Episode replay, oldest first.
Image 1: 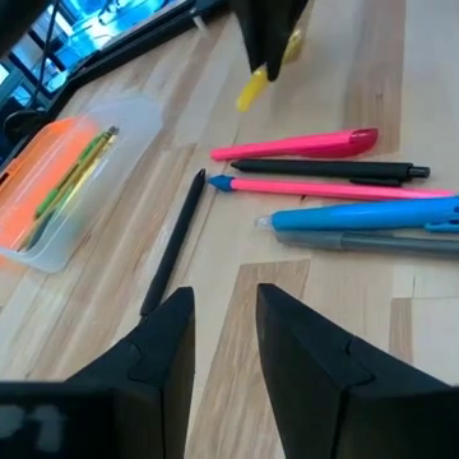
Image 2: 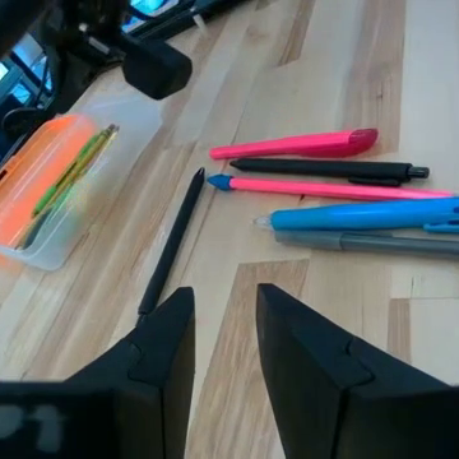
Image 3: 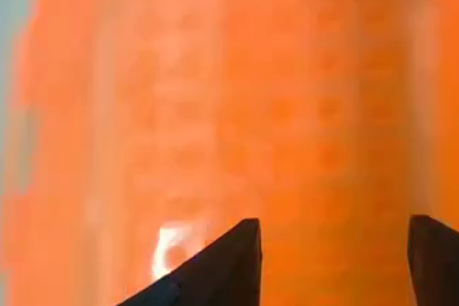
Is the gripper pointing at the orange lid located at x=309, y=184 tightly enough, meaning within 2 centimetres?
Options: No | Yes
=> Yes
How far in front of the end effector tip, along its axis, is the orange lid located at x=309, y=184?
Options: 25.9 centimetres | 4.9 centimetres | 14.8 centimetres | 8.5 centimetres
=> 4.9 centimetres
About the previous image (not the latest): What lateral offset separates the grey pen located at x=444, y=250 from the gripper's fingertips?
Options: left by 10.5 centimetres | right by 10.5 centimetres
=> right by 10.5 centimetres
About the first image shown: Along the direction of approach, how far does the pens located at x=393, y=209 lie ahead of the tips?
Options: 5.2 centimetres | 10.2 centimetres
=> 10.2 centimetres
